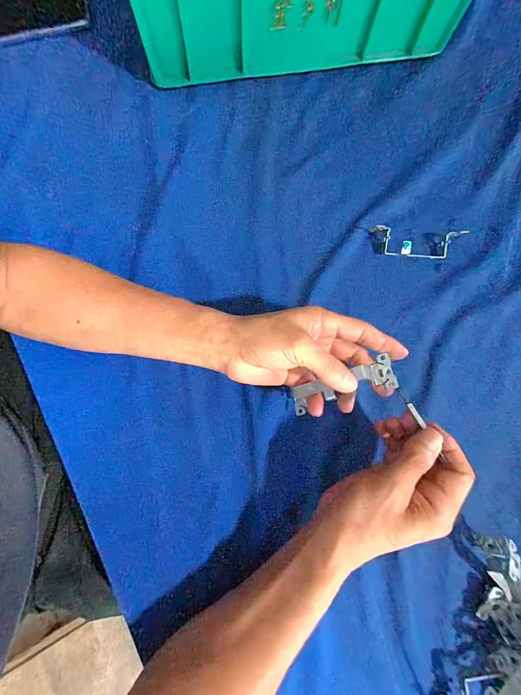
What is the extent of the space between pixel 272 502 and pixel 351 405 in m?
0.137

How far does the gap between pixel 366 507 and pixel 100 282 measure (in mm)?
299

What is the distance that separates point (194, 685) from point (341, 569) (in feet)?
0.468

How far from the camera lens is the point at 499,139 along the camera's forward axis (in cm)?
41.9

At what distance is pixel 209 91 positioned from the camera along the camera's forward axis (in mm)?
414

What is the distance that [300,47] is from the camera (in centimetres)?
40.3

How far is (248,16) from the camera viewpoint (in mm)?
362

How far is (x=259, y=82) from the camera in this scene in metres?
0.414

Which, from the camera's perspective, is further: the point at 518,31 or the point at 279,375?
the point at 518,31

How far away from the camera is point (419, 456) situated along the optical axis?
0.826 ft

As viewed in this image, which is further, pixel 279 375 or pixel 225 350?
pixel 279 375

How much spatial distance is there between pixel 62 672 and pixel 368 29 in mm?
1411

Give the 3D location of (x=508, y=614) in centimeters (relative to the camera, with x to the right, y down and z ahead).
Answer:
(22.7, 24.5, 29.1)

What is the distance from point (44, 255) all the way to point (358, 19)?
448mm

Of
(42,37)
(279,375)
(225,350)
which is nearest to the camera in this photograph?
(225,350)

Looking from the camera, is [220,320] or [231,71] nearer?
[220,320]

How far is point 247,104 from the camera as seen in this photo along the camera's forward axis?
1.367 feet

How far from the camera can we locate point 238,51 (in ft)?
1.334

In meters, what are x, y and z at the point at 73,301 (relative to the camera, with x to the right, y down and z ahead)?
(-0.168, -0.041, 0.284)

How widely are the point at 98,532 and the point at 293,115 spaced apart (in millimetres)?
537

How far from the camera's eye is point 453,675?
301mm

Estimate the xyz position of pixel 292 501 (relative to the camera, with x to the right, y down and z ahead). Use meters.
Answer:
(0.033, 0.157, 0.324)

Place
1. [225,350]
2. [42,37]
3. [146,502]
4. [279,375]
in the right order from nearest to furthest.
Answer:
1. [225,350]
2. [279,375]
3. [146,502]
4. [42,37]
